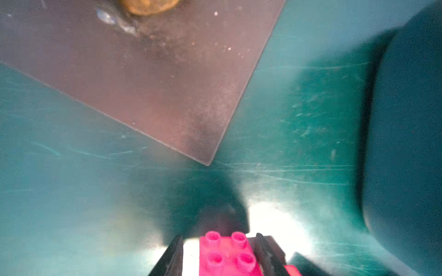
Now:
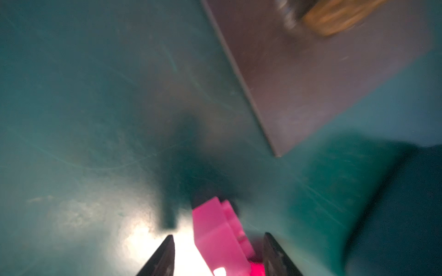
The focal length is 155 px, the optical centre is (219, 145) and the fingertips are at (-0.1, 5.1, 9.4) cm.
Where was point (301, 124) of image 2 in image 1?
[211, 117]
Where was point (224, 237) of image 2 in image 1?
out of view
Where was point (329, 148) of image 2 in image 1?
[266, 116]
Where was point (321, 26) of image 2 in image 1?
[155, 9]
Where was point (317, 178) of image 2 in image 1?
[274, 155]
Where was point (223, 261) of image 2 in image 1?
out of view
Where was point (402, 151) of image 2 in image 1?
[377, 47]
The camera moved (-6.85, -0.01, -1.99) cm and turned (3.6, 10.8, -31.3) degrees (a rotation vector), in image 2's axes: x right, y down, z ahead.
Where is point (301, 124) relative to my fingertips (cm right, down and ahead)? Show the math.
Match in image 1: (211, 117)
Lens distortion: small
Corrected for the turn = (211, 117) rotated by (-3.6, -10.8, 31.3) degrees = (196, 118)
Shift in x = 196 - 301 = -105 px
Pixels from centre = 196 - 219 = -23 px
Depth = (focal length * move right - pixels from centre * move ahead) / shift = (155 * (-6.85) - (-23) * (-1.99)) / (-105) = (-1061.75 - 45.77) / (-105) = -1107.52 / (-105) = 10.5 cm
Right of the camera = (x - centre x) * depth / focal length = (301 - 219) * 10.5 / 155 = 5.6 cm
Down from the camera = (y - centre y) * depth / focal length = (124 - 145) * 10.5 / 155 = -1.4 cm
From the fingertips = (right, down, depth) - fingertips = (5.6, -1.4, 10.5) - (-0.1, 5.1, 9.4) = (5.7, -6.5, 1.1) cm
Between the fingers? no
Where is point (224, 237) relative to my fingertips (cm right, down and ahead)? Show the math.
Match in image 1: out of view, so can't triangulate
Depth ~ 8.4 cm
Right of the camera ~ 0.3 cm
Down from the camera ~ 4.6 cm
From the fingertips = (right, down, depth) - fingertips = (0.3, 4.6, 8.4) - (-0.1, 5.1, 9.4) = (0.4, -0.5, -1.0) cm
Between the fingers? yes
